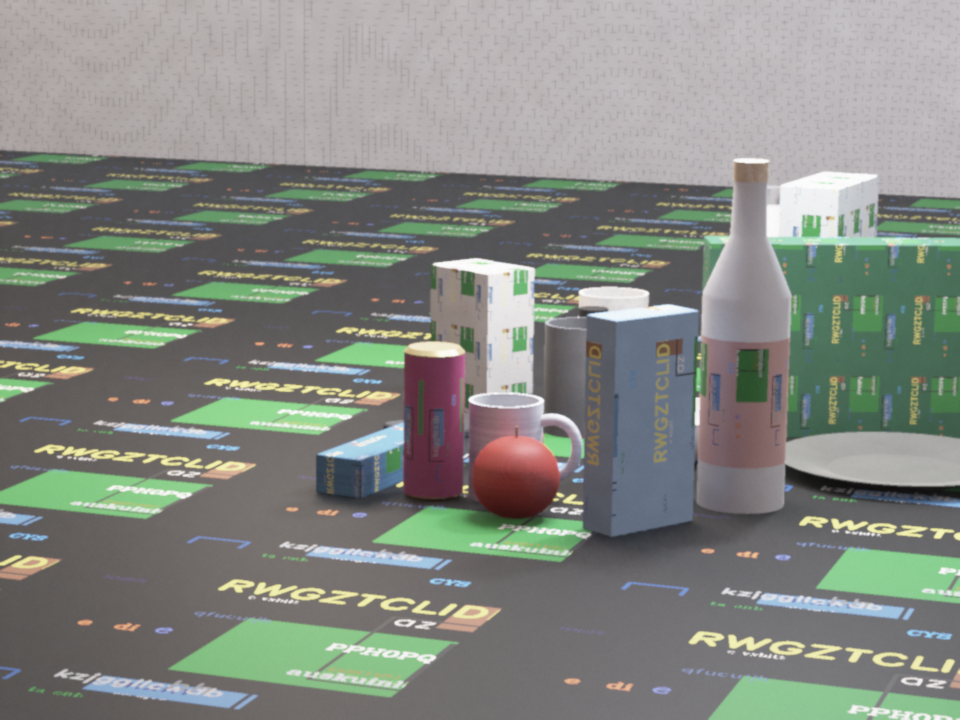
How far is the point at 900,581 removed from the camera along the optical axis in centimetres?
189.3

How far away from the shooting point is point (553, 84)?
4749mm

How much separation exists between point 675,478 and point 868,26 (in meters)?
2.636

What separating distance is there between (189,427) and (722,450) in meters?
0.594

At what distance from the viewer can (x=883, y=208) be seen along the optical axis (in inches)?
170.89

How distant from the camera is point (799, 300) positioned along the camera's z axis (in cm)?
238.4

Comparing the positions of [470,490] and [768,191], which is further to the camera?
[768,191]

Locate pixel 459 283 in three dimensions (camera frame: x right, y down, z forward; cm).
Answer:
(-2.1, -7.8, 249.8)

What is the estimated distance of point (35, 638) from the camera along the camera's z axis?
1.715 m

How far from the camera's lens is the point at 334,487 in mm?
2147

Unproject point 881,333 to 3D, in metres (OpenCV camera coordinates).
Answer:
(0.394, -0.026, 2.392)

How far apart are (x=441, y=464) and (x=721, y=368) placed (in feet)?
0.841

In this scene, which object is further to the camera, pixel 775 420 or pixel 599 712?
pixel 775 420

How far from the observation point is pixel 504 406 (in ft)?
7.118

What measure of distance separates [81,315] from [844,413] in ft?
3.619

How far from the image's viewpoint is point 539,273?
3.497 metres

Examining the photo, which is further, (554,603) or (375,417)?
(375,417)
